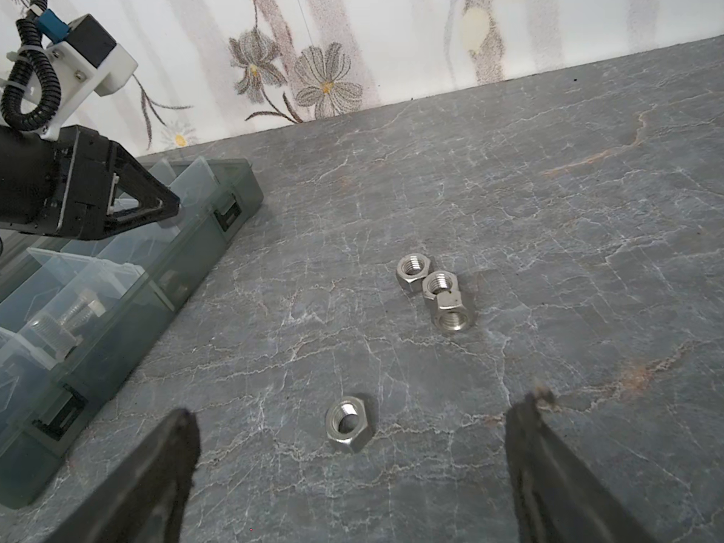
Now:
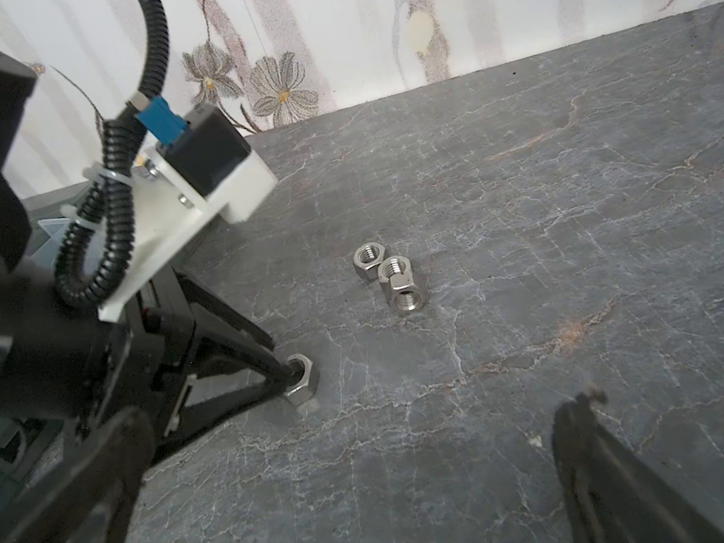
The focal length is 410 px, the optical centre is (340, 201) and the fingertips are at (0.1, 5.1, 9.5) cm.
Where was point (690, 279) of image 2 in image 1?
out of view
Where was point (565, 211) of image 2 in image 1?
[630, 240]
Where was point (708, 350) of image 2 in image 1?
out of view
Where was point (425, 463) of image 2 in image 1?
[467, 499]
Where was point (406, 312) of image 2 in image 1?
[451, 332]
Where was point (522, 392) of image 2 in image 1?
[577, 436]
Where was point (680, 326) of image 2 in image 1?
out of view
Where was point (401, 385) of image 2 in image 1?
[443, 411]
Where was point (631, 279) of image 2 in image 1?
[705, 325]
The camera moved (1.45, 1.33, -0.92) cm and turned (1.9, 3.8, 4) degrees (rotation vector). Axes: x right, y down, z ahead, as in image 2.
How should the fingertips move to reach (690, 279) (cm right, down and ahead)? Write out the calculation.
Match in image 1: out of view, so can't triangulate
Depth ≈ 22.5 cm
Right of the camera ≈ 19.2 cm
Down from the camera ≈ 4.0 cm
From the fingertips = (right, down, depth) − fingertips = (19.2, 4.0, 22.5) − (0.1, 5.1, 9.5) = (19.1, -1.1, 13.0) cm
Between the fingers? no
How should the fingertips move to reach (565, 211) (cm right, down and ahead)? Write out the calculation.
Match in image 1: (630, 240)
Lens distortion: small
Without the rotation = (630, 240) rotated by (-1.9, -3.8, -4) degrees = (594, 233)
Parallax in x = 594 − 565 = 29 px
Pixels from centre = 594 − 340 = 254 px
Depth = (focal length × move right − pixels from centre × move ahead) ÷ parallax = (410 × 1.45 − 254 × (-0.92)) ÷ 29 = (594.5 − (-233.68)) ÷ 29 = 828.18 ÷ 29 = 28.6 cm
Right of the camera = (x − centre x) × depth ÷ focal length = (565 − 340) × 28.6 ÷ 410 = 15.7 cm
Down from the camera = (y − centre y) × depth ÷ focal length = (211 − 201) × 28.6 ÷ 410 = 0.7 cm
From the fingertips = (right, down, depth) − fingertips = (15.7, 0.7, 28.6) − (0.1, 5.1, 9.5) = (15.6, -4.4, 19.1) cm
Between the fingers? no
